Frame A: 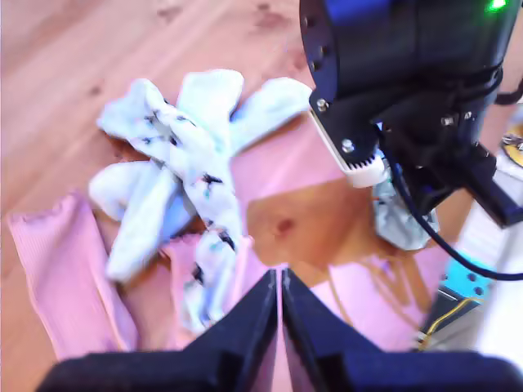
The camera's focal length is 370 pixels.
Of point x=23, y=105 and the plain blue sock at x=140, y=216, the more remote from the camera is point x=23, y=105.
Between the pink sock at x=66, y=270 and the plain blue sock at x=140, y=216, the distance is 8 centimetres.
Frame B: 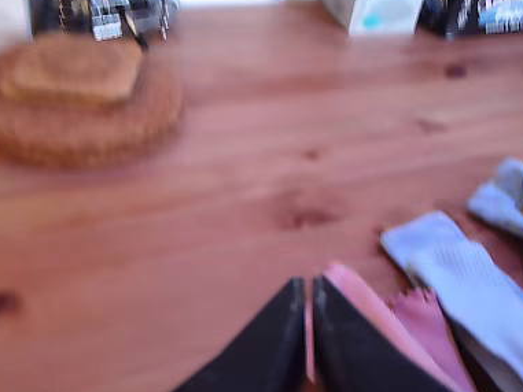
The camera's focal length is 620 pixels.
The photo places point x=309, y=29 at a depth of 78 centimetres.
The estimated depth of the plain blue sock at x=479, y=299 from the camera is 43 centimetres.
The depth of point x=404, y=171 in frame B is 57 centimetres.
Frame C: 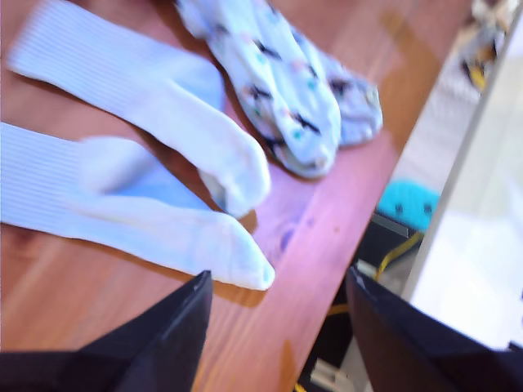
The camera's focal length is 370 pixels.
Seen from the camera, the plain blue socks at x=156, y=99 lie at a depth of 25 centimetres.
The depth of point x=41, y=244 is 23 centimetres.
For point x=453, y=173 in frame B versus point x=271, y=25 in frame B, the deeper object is point x=271, y=25 in frame B.
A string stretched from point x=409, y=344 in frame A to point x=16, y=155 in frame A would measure 41 centimetres.
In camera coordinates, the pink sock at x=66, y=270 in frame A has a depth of 31 centimetres.
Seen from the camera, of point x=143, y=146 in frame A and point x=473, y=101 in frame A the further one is point x=143, y=146 in frame A.
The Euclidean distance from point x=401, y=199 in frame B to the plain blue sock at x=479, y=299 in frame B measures 14 centimetres.
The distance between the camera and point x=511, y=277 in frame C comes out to 22 centimetres.
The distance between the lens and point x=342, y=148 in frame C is 26 centimetres.
